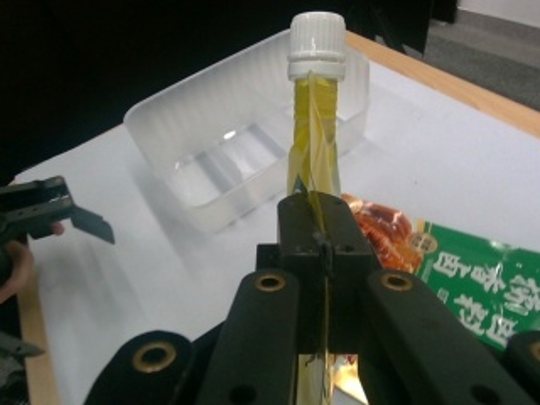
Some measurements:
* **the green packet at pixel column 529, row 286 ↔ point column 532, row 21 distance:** 66.3 inches.
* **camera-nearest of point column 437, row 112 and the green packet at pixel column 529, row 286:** The green packet at pixel column 529, row 286.
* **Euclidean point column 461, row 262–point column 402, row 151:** 5.9 inches.
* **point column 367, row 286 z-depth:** 2.8 inches.
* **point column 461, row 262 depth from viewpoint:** 11.4 inches.
